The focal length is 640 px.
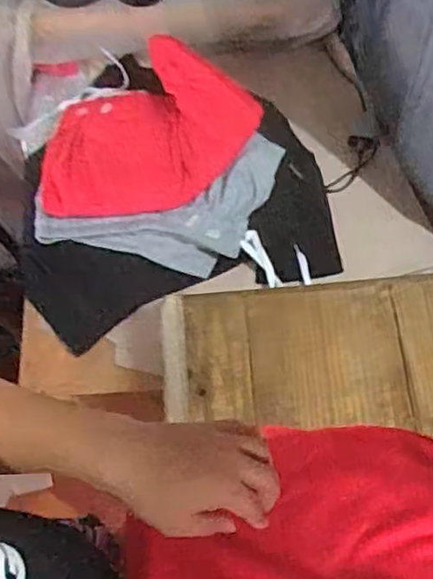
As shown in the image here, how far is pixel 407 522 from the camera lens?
529 mm

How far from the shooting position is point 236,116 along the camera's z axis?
94.0cm

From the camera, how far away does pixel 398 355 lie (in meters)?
0.77

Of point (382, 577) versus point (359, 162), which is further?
point (359, 162)

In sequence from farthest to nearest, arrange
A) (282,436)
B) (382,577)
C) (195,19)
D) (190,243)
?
(195,19) > (190,243) > (282,436) > (382,577)

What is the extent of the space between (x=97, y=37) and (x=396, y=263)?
592mm

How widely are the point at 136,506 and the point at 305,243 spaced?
1.782ft

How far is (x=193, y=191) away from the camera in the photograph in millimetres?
945

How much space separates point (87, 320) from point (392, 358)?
471 millimetres

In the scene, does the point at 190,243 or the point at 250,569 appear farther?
the point at 190,243

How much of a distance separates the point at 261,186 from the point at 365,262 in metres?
0.20

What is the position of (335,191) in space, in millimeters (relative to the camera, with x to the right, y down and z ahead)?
(189, -149, 999)

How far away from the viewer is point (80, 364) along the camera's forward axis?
89.9cm

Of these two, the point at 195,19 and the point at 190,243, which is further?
the point at 195,19

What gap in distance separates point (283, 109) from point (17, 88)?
1.432 ft

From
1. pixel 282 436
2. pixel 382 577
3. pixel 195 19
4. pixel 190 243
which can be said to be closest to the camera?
pixel 382 577

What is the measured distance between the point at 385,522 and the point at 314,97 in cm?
72.6

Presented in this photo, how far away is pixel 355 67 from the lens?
1061 mm

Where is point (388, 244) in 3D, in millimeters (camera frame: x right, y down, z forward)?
(264, -66, 956)

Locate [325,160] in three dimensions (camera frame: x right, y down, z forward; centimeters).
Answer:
(17.6, -19.8, 101.8)

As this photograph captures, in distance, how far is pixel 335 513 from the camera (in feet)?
1.77

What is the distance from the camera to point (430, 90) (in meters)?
0.86

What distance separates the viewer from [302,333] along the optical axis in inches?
31.79
